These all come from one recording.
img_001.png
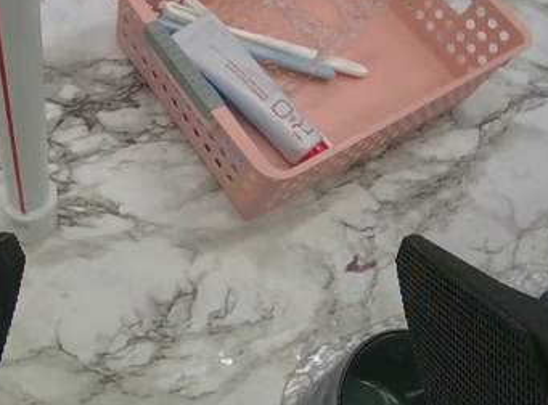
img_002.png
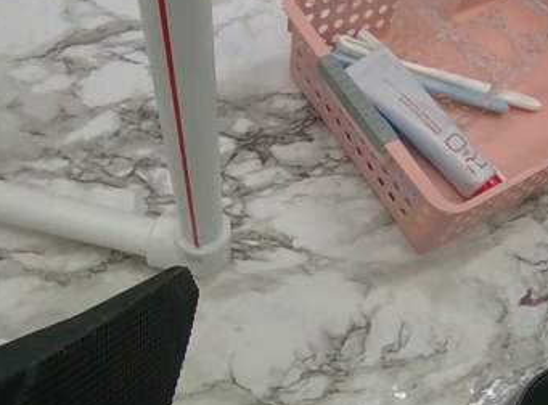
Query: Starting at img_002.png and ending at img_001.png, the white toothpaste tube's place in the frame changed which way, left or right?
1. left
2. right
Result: 1. left
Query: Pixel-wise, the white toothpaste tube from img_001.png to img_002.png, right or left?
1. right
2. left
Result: 1. right
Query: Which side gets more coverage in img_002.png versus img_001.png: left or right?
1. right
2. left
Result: 2. left
